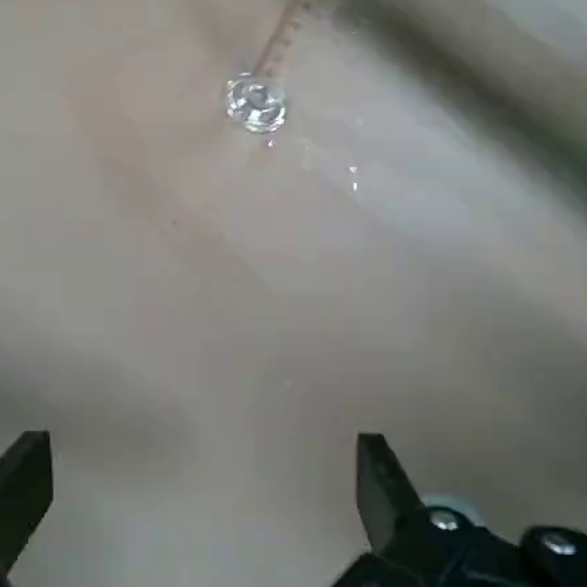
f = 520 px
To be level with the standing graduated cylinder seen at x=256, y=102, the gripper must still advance 33.0 centimetres.
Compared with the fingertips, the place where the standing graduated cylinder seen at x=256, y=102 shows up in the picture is higher.
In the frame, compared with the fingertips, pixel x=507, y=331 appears higher.
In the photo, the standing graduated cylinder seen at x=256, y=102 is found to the right of the gripper.
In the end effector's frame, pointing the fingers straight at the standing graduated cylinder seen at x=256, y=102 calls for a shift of 2.1 centimetres to the right and 16.0 centimetres up.
